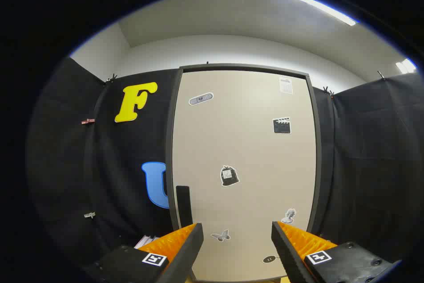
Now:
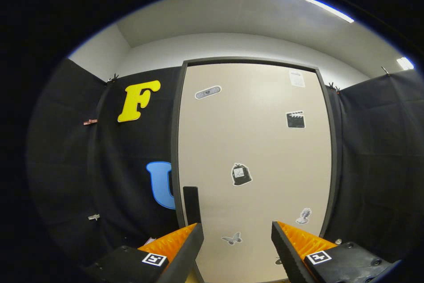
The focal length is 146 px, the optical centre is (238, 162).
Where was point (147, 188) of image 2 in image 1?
[142, 187]
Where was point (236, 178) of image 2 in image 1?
[224, 179]
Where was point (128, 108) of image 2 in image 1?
[125, 109]
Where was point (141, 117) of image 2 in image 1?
[138, 118]
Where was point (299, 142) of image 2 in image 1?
[285, 147]
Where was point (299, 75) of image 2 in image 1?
[288, 82]
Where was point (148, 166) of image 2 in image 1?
[144, 166]
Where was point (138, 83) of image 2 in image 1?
[136, 84]
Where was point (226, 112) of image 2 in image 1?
[217, 117]
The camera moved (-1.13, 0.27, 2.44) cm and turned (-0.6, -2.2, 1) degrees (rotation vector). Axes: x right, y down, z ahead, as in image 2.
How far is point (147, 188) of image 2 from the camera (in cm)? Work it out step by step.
Match in image 1: (142, 187)
Lens distortion: too large to triangulate
Depth by eye ≈ 70.1 cm
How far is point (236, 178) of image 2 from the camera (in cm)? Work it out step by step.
Match in image 1: (224, 179)
Lens distortion: small
With the camera's turn undone = (224, 179) rotated by (0.6, 2.2, -1) degrees = (230, 178)
Shift in x = 230 - 236 = -6 px, too small to triangulate
Depth by eye ≈ 27.8 cm
